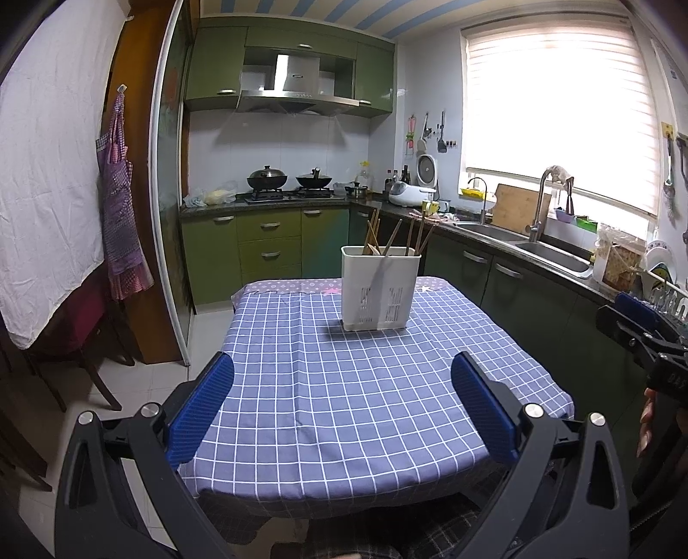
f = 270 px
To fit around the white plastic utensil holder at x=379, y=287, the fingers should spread 14.2 cm.
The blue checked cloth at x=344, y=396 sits 36.3 cm from the camera.
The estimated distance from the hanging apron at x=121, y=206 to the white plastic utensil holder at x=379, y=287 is 116.5 cm.
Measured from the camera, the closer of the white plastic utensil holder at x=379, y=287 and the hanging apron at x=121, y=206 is the white plastic utensil holder.
